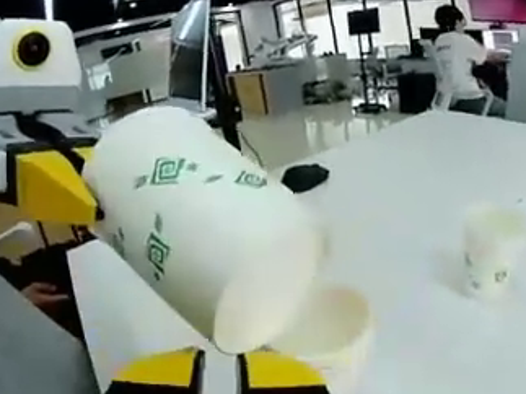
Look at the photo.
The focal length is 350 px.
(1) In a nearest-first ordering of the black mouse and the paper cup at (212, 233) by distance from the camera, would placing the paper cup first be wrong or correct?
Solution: Correct.
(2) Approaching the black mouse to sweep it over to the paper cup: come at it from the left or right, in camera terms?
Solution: Right.
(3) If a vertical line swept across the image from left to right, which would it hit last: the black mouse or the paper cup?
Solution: The black mouse.
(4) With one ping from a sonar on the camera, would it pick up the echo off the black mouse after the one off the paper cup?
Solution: Yes.
